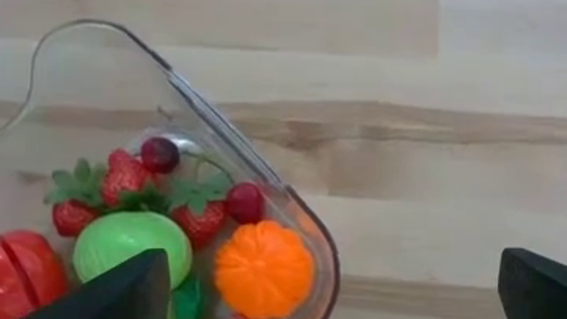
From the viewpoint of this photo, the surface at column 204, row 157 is 316 mm away.
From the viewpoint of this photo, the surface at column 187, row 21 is 339 mm away.
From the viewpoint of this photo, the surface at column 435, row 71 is 308 mm away.
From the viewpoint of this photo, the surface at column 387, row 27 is 318 mm away.
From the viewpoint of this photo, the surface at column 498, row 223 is 283 mm away.
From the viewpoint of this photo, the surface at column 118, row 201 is 286 mm away.
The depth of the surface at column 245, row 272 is 258 mm.
